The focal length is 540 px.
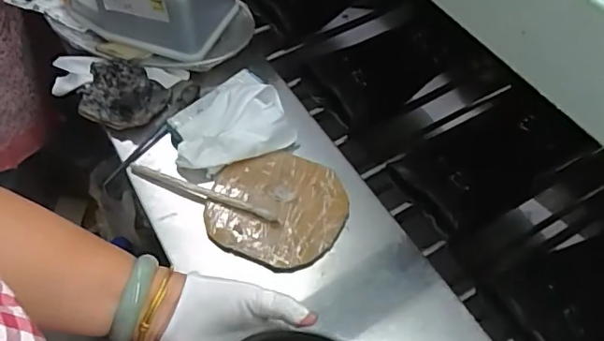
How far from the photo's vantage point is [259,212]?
1.979 feet

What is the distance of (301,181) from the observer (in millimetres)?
629

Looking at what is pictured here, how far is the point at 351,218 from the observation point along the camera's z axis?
2.057ft

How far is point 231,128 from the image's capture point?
659mm

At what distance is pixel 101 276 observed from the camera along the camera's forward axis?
40.7cm

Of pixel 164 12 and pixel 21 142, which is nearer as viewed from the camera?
pixel 164 12

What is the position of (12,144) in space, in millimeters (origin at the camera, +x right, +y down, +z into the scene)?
(-558, -50, 1036)

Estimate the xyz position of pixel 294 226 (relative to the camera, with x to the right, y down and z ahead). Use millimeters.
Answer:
(-8, 62, 601)

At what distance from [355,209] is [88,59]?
0.433 metres

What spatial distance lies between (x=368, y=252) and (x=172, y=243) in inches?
8.71

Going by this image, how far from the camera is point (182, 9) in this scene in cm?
69.2

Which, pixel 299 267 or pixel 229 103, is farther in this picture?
pixel 229 103

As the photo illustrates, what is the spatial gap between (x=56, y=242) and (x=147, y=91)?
0.323 metres

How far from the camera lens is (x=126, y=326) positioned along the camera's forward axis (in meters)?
0.403

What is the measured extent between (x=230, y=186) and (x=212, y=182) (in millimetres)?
24

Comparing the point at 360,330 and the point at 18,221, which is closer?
the point at 18,221

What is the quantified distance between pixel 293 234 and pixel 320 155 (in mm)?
121

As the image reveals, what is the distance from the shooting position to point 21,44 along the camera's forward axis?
1.029 metres

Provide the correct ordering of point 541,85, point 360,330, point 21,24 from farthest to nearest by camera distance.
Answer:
point 21,24, point 360,330, point 541,85

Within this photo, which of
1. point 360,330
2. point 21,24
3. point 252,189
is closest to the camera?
point 360,330

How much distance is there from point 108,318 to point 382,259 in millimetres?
300

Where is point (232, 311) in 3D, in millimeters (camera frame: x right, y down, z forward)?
(-54, 109, 416)

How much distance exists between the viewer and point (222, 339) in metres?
0.420
